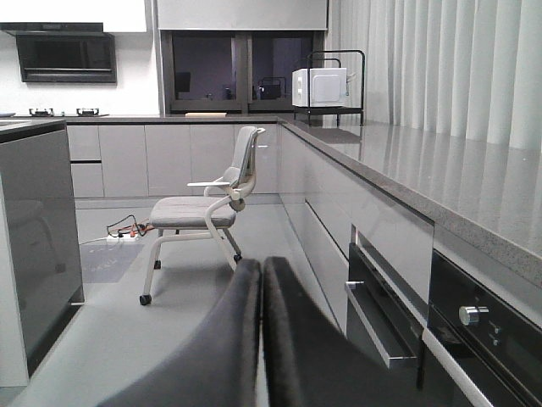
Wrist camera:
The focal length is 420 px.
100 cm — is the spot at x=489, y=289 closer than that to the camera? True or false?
True
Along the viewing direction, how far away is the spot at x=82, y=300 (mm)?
2138 mm
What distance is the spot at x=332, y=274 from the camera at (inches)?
72.8 in
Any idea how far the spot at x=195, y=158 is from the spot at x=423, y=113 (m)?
2.269 m
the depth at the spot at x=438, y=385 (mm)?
831 mm
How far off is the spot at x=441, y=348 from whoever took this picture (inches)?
30.9 in
